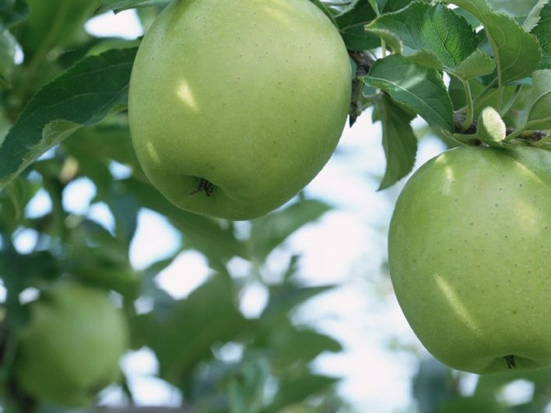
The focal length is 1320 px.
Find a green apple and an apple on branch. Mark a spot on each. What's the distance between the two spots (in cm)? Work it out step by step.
Green apple: pixel (238, 98), depth: about 40.9 cm
Apple on branch: pixel (498, 257), depth: about 41.6 cm
Offset across the image: about 9.5 cm
Depth offset = 41.6 - 40.9 = 0.7 cm
Total distance = sqrt(offset across the image^2 + depth offset^2) = sqrt(9.5^2 + 0.7^2) = 9.5 cm
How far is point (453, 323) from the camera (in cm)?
42.3
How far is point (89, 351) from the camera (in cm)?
77.2
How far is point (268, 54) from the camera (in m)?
0.42
